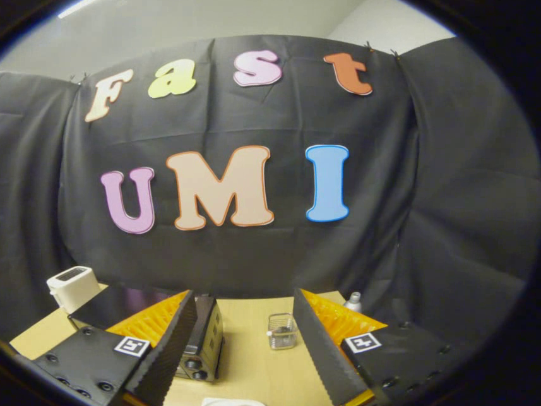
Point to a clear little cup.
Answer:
(282,331)

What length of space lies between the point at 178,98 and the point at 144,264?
0.79 m

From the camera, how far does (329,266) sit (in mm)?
758

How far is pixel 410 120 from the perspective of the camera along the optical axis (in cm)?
69.3

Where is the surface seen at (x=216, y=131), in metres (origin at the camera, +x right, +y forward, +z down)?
(-0.181, 0.660, -0.285)

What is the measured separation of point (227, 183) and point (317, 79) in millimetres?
583

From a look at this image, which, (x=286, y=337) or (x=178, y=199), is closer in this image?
(x=286, y=337)

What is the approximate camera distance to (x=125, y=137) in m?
0.65

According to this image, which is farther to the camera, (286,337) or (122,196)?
(122,196)

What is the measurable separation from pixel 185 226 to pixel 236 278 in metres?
0.29

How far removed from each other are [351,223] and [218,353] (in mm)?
661

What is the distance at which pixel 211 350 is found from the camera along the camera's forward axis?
0.32m

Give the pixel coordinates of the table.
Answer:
(249,367)

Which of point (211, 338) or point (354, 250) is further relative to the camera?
point (354, 250)

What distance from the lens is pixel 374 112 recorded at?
68.5cm

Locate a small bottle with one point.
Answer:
(353, 302)

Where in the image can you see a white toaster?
[72, 286]

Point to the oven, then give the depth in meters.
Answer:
(204, 348), 0.279 meters

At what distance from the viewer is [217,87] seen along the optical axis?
648mm

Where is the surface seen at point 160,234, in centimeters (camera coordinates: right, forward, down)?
(-41.9, 70.0, 13.6)

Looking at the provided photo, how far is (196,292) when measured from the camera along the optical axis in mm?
740

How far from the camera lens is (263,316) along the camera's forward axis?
61.3cm
